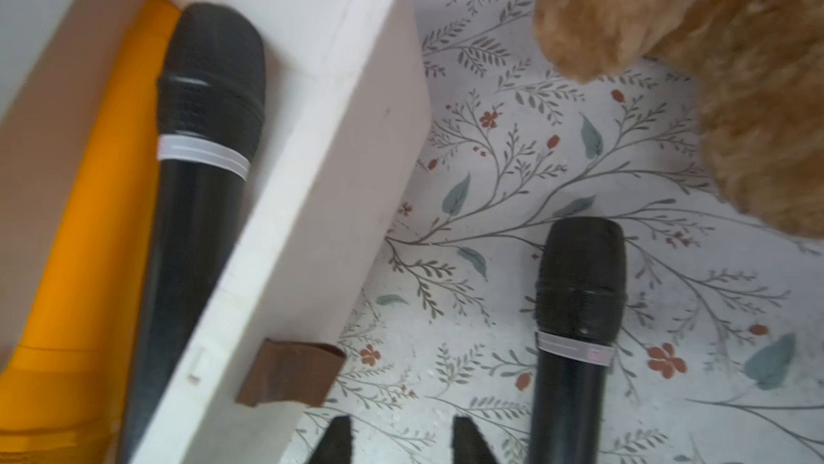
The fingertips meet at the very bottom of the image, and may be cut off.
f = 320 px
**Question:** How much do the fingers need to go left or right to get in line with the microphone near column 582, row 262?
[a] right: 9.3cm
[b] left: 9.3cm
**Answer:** [a] right: 9.3cm

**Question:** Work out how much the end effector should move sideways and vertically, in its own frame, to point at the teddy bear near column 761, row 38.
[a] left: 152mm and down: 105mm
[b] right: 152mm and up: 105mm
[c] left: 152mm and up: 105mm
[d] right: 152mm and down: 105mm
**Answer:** [b] right: 152mm and up: 105mm

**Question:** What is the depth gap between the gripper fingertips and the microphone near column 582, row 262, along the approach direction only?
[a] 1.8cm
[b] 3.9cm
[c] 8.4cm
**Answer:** [c] 8.4cm

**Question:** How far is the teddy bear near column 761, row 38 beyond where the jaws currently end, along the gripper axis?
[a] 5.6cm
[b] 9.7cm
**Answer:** [b] 9.7cm

